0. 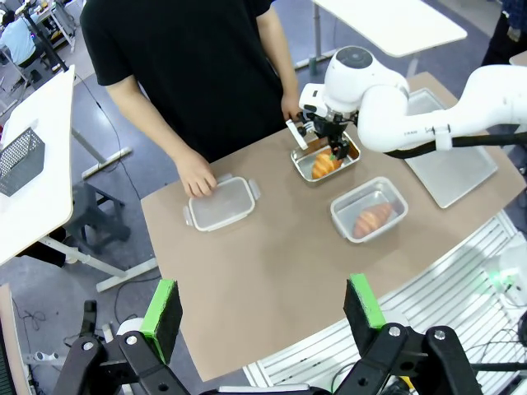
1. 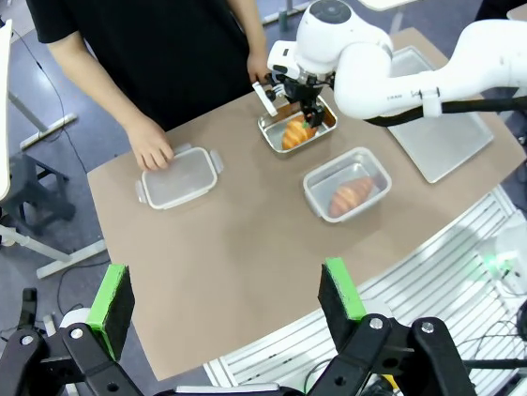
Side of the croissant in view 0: right.
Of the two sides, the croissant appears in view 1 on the right.
